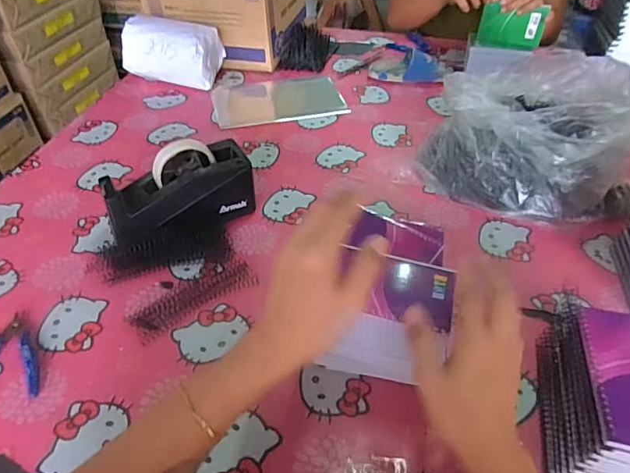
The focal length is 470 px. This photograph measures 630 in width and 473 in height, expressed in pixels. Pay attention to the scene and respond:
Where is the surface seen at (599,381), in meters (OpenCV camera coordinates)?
(0.233, 0.119, 0.390)

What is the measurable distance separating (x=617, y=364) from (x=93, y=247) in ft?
2.067

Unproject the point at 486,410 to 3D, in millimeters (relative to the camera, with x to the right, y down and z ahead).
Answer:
(123, 125, 341)

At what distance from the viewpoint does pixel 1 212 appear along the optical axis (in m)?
0.714

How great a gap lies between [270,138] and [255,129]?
48 mm

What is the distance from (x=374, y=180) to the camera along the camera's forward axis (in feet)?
2.549

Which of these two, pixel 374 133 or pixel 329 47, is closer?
pixel 374 133

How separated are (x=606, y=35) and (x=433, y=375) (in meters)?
0.965

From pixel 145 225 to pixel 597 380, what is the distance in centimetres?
53.5

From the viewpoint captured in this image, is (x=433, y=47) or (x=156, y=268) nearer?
(x=156, y=268)

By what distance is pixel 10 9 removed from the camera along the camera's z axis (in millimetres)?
2016

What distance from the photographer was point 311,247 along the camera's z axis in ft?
1.170

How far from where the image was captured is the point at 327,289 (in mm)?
346

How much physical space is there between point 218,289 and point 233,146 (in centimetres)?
21.8

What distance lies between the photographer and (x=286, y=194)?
0.752 m

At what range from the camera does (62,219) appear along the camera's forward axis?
2.309 feet

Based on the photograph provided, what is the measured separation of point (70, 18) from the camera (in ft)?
7.740

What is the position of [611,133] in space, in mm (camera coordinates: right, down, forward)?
(369, -129, 592)

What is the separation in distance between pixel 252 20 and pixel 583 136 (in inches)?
27.59

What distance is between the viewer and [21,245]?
66.8 centimetres

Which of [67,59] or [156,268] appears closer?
[156,268]

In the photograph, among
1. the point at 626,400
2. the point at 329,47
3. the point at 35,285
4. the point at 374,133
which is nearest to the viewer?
the point at 626,400

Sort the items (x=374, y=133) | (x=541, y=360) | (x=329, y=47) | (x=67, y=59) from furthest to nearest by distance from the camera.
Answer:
(x=67, y=59)
(x=329, y=47)
(x=374, y=133)
(x=541, y=360)
